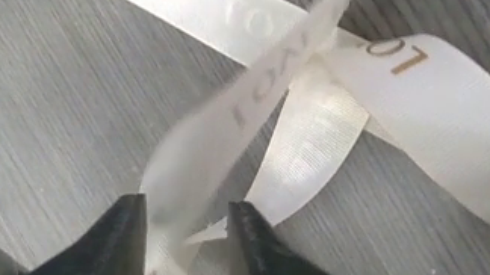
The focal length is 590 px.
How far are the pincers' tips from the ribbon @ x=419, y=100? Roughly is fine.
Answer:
approximately 70 mm
